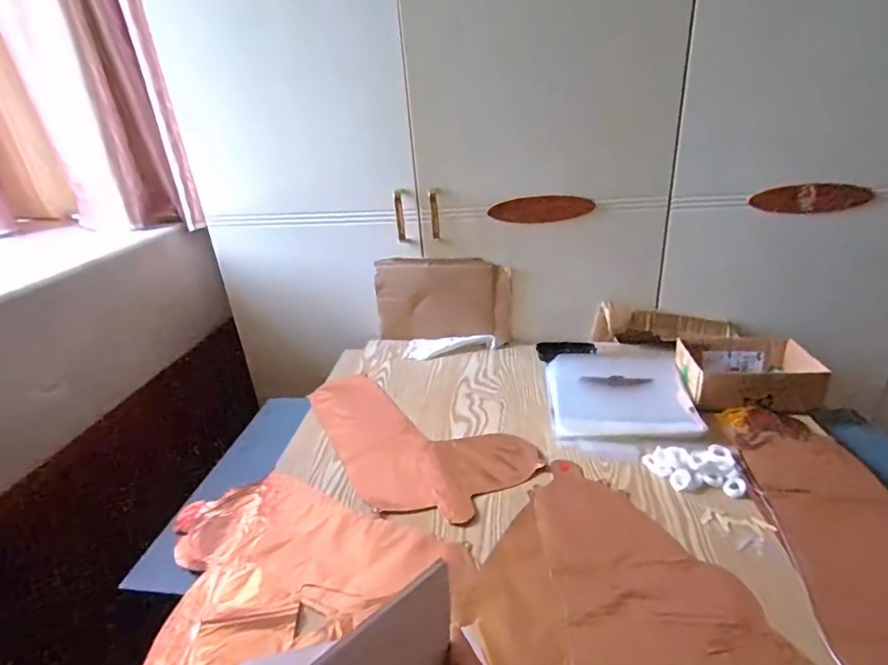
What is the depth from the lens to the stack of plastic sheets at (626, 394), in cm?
85.8
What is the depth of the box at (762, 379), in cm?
83.1
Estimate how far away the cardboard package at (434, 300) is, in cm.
101.7
